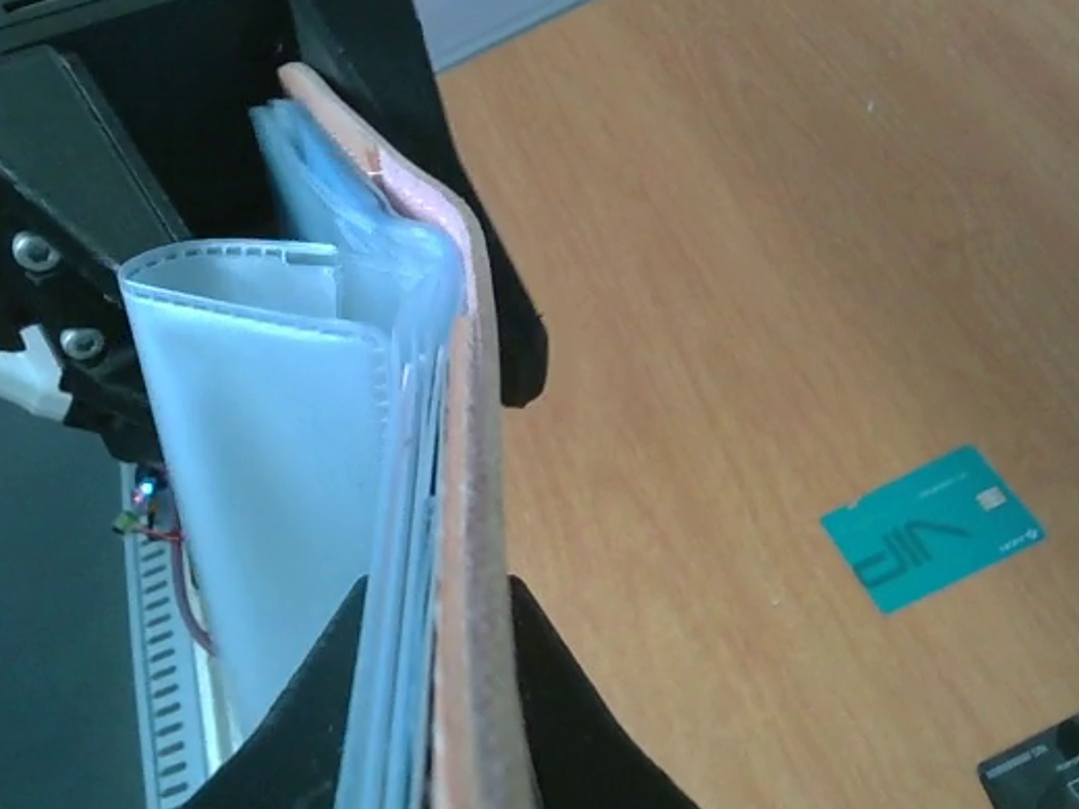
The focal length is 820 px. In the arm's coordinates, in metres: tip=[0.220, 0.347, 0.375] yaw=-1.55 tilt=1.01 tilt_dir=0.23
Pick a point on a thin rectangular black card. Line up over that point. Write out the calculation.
Thin rectangular black card: at (1042, 785)
Where the gripper would land: (439, 617)
Gap right in the image ≈ 0.151 m
Gap up in the image ≈ -0.013 m
Image right, in the arm's axes = (cos(yaw), sin(yaw)) = (cos(-1.55), sin(-1.55)) = (0.021, -1.000)
Image up, in the arm's axes = (-sin(yaw), cos(yaw)) = (1.000, 0.021)
Move = gap right * image right + gap up * image up = 0.151 * (0.021, -1.000) + (-0.013) * (1.000, 0.021) = (-0.010, -0.151) m
New position = tip + move = (0.220, 0.347) + (-0.010, -0.151) = (0.210, 0.196) m
Distance to move = sqrt((-0.010)^2 + (-0.151)^2) = 0.151 m
Lined up before the move (within 0.02 m)? 0.151 >= 0.02, so no
